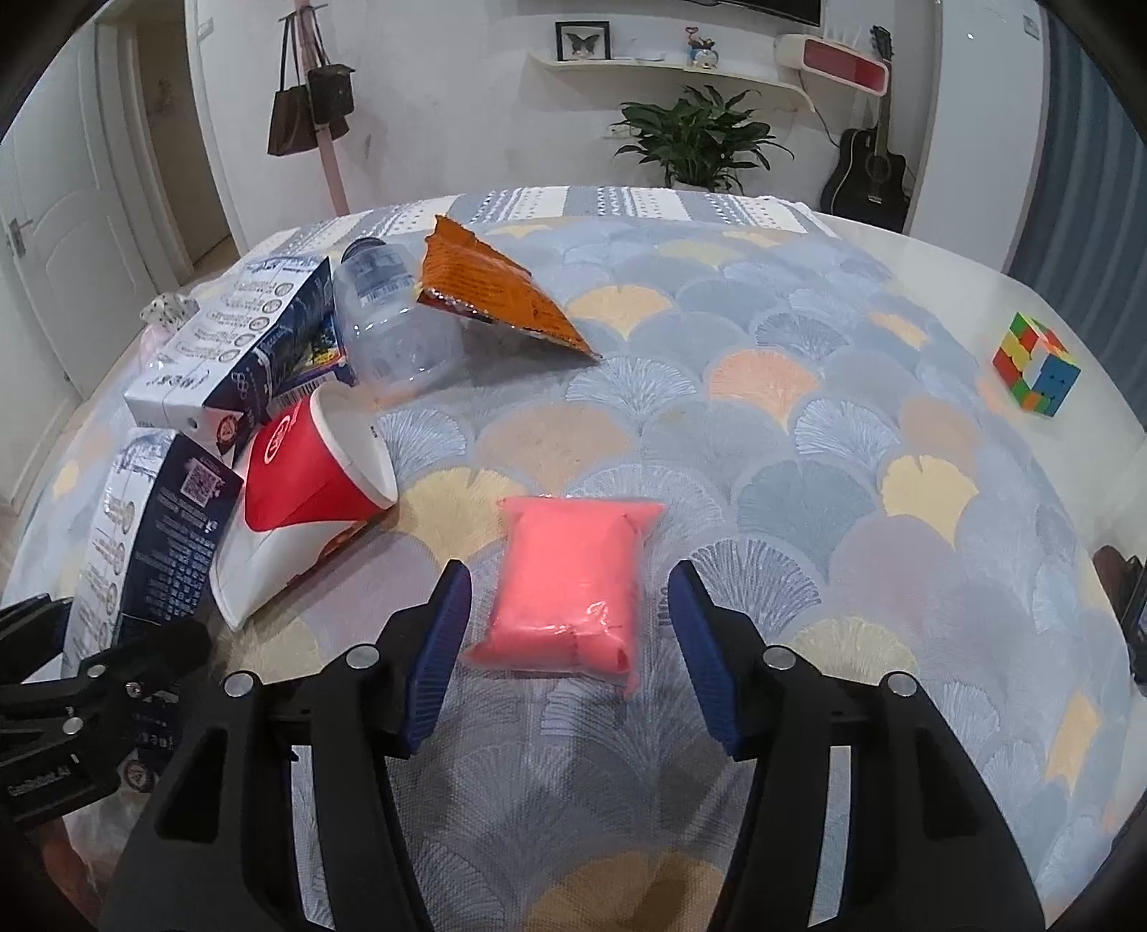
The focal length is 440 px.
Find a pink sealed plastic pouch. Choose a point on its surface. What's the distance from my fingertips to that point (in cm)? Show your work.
Where the fingertips would meet: pixel (576, 588), depth ≈ 12.9 cm
Pink sealed plastic pouch: pixel (570, 591), depth ≈ 11.2 cm
Forward = object depth - fingertip depth = 11.2 - 12.9 = -1.7 cm
Right of the fingertips ≈ -0.2 cm
Down from the fingertips ≈ -0.4 cm
Distance = √(forward² + right² + down²) = √((-1.7)² + (-0.2)² + (-0.4)²) = 1.8 cm
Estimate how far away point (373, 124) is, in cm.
112.4
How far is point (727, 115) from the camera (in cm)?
92.9
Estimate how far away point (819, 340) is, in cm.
21.0
